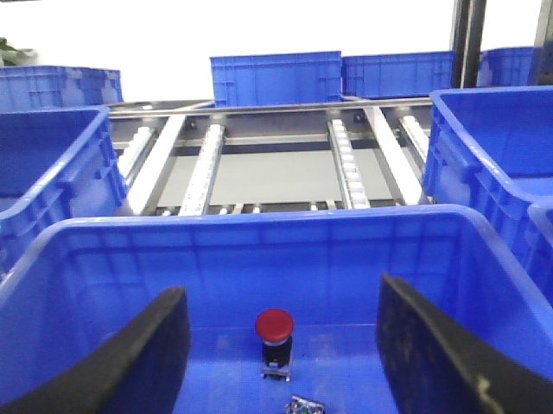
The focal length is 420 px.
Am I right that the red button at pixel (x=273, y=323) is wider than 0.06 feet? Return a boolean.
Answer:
True
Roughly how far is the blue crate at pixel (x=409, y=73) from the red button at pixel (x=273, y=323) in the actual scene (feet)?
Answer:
5.1
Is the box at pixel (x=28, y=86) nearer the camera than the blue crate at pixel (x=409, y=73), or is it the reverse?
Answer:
box
